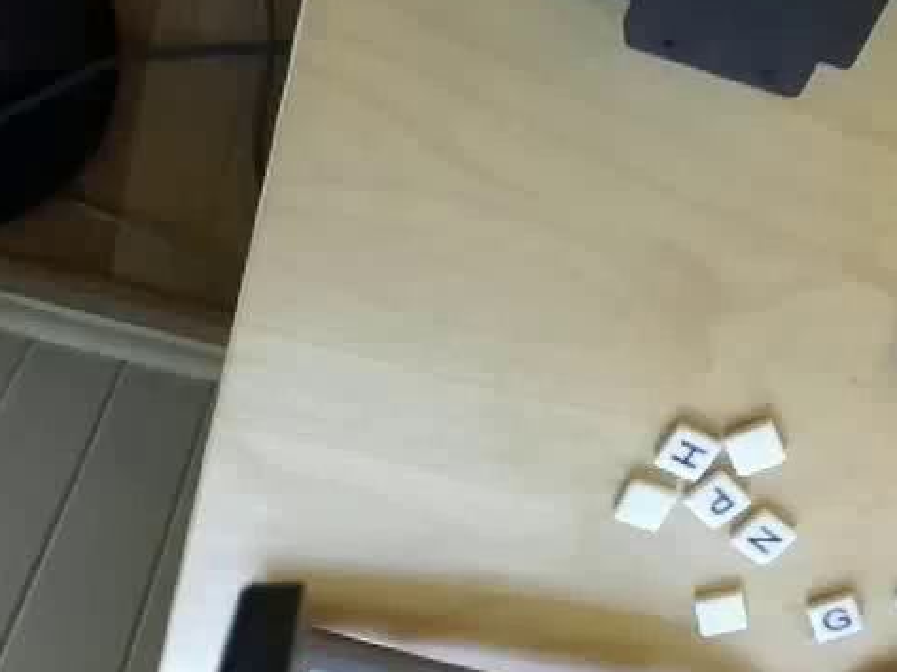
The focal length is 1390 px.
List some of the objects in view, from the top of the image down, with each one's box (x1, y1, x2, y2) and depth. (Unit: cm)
- white letter tile: [725, 418, 785, 477]; 50.8 cm
- white letter tile: [653, 420, 721, 483]; 51.1 cm
- white letter tile: [683, 471, 753, 530]; 52.4 cm
- white letter tile: [613, 475, 679, 532]; 52.4 cm
- white letter tile: [732, 507, 797, 566]; 53.2 cm
- white letter tile: [695, 585, 749, 638]; 55.3 cm
- white letter tile: [806, 589, 863, 644]; 55.3 cm

